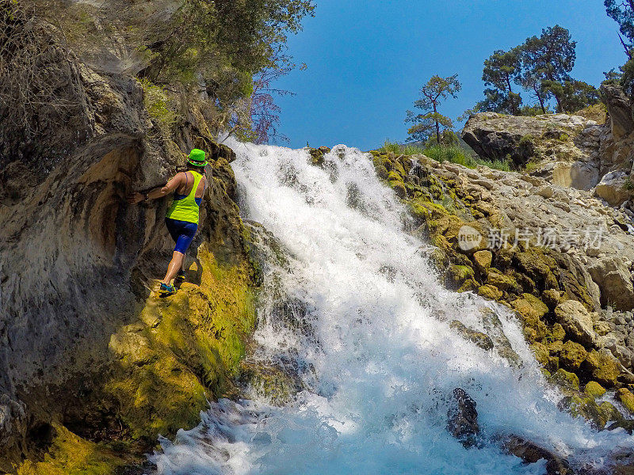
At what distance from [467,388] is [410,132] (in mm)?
20196

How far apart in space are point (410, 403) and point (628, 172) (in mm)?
16745

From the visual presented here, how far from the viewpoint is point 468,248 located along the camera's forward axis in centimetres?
1272

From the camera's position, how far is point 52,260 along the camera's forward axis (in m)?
5.53

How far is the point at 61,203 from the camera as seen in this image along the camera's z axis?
5469 mm

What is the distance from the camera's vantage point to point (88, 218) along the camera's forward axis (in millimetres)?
6094

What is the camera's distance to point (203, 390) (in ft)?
21.1

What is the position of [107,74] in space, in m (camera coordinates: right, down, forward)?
(-2.17, -1.69, 5.28)

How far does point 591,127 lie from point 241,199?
18731 millimetres

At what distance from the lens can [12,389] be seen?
4777 millimetres

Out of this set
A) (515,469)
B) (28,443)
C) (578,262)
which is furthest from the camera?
(578,262)

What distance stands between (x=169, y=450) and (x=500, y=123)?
2419cm

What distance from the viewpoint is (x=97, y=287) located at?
6.20 metres

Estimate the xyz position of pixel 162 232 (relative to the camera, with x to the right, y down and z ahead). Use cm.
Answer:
(-226, -7, 742)

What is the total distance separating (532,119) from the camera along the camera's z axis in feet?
83.0

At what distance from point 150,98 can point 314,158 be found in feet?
28.8

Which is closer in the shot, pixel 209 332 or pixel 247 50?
pixel 209 332

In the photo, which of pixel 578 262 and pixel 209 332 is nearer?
pixel 209 332

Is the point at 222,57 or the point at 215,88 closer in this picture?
the point at 222,57

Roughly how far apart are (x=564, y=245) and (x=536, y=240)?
37.1 inches

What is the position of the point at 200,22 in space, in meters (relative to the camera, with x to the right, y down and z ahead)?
(-1.72, -3.17, 7.50)

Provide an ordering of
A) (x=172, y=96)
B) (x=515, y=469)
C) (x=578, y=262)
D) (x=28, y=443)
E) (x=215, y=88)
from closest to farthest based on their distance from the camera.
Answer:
(x=28, y=443), (x=515, y=469), (x=172, y=96), (x=215, y=88), (x=578, y=262)

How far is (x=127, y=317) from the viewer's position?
20.7 feet
